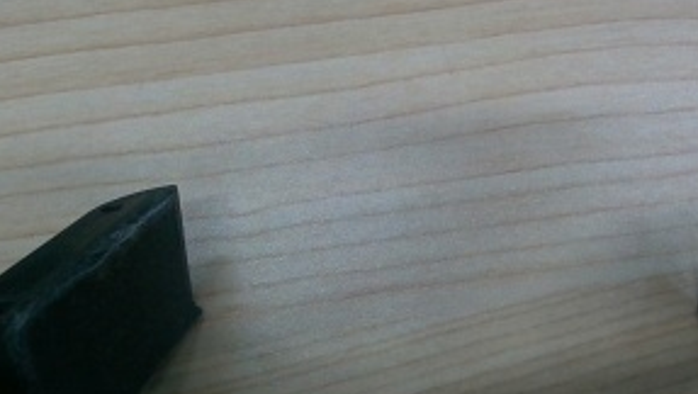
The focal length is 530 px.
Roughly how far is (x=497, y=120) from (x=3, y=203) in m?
0.122

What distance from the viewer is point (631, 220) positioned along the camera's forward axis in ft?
0.402

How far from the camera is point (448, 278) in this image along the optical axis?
0.391ft

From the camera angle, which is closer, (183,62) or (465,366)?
(465,366)

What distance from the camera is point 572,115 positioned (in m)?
0.135

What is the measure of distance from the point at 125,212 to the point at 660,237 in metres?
0.115

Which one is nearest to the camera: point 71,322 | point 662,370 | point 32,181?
point 71,322

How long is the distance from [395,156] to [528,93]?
41 mm

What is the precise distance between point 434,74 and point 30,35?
0.112 meters

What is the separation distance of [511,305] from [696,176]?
0.061 m

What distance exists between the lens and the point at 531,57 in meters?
0.143

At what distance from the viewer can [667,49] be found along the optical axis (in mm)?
142

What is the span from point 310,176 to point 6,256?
71mm

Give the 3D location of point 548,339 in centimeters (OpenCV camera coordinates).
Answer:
(4.4, 3.1, 11.3)

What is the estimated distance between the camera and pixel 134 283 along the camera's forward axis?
0.256 feet

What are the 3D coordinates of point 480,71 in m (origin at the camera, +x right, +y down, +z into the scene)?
(0.036, -0.034, 0.141)

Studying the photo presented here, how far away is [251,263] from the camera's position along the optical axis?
12.3cm

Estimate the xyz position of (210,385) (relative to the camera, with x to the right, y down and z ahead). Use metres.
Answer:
(-0.029, 0.040, 0.113)

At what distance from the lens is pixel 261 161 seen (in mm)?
133

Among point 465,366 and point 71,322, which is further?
point 465,366

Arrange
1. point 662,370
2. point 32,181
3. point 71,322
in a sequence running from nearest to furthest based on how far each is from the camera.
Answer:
1. point 71,322
2. point 662,370
3. point 32,181

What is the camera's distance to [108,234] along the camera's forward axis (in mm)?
75

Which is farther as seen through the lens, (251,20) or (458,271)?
(251,20)
